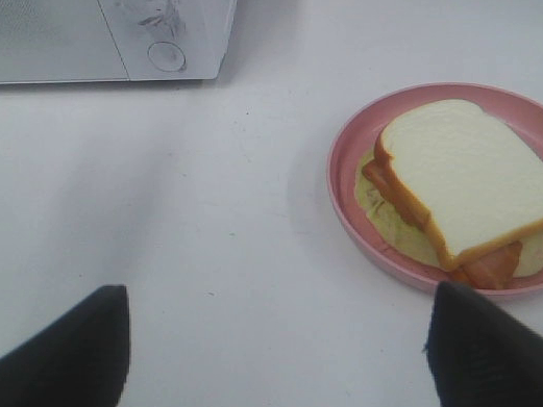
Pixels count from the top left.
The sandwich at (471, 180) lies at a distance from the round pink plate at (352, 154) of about 4 in.
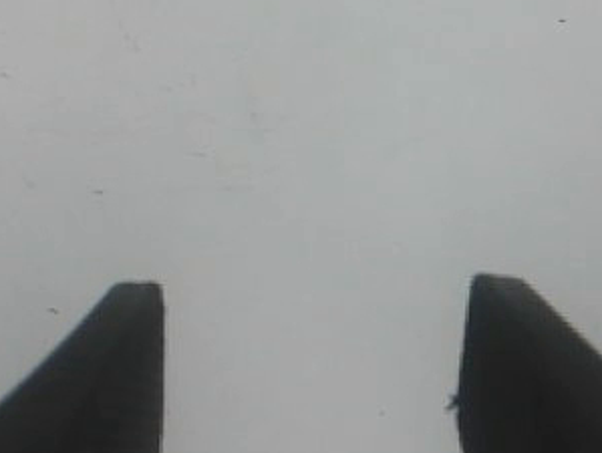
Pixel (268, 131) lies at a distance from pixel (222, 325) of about 4 in.
